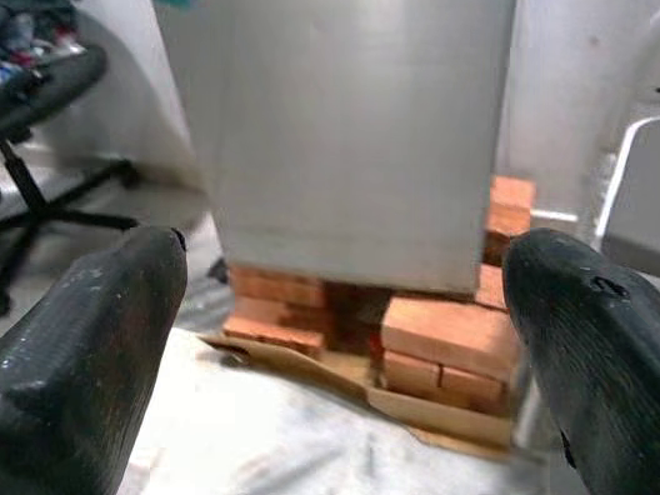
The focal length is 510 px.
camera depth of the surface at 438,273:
83.5 cm
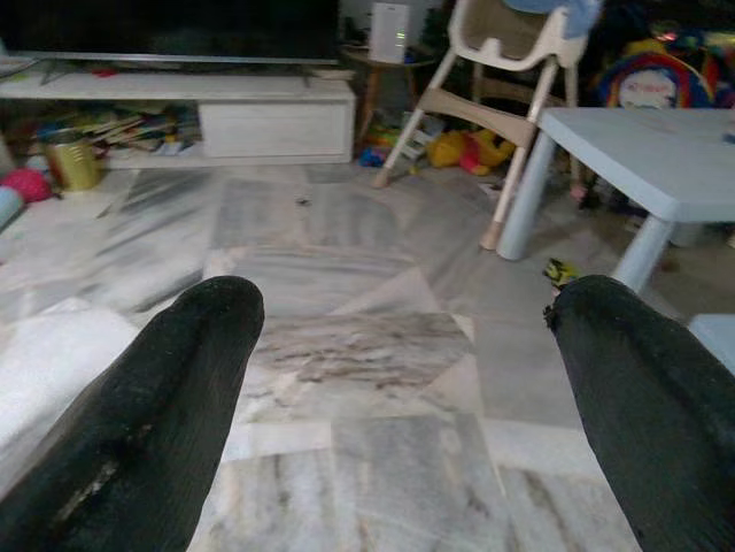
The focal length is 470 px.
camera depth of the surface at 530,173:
124.6 cm
